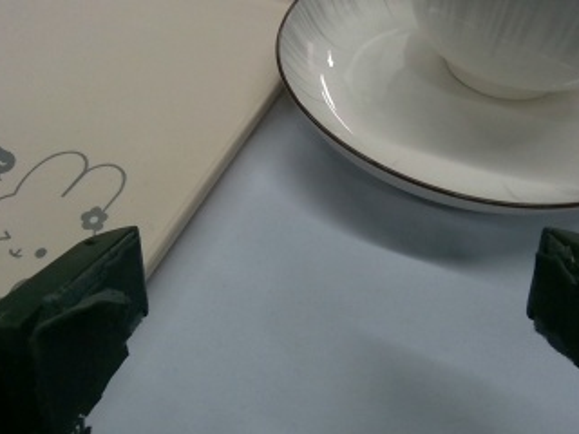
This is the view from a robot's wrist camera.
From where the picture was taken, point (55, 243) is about seventeen centimetres away.
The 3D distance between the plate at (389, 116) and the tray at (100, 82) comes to sixteen centimetres.
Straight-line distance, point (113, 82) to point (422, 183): eighteen centimetres.
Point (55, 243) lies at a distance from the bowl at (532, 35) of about twenty centimetres.
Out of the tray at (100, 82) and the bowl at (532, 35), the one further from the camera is the tray.
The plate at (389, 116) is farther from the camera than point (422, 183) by five centimetres.
